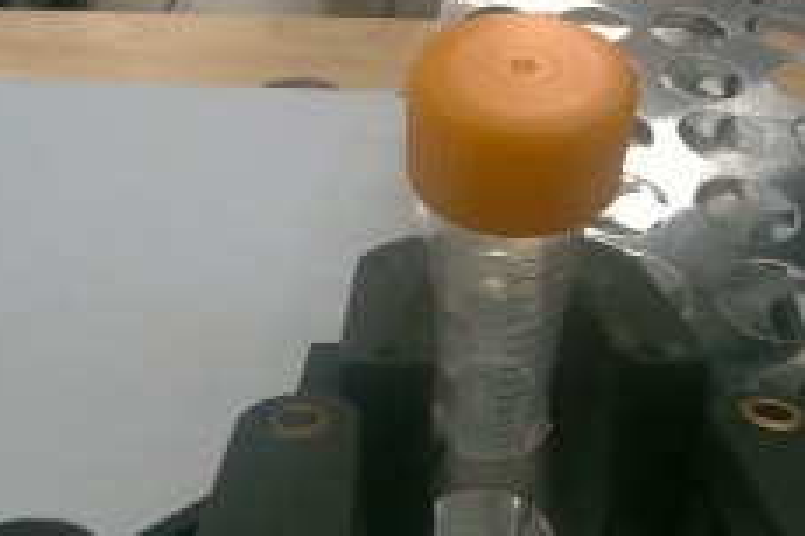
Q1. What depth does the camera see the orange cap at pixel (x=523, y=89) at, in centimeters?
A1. 5.7

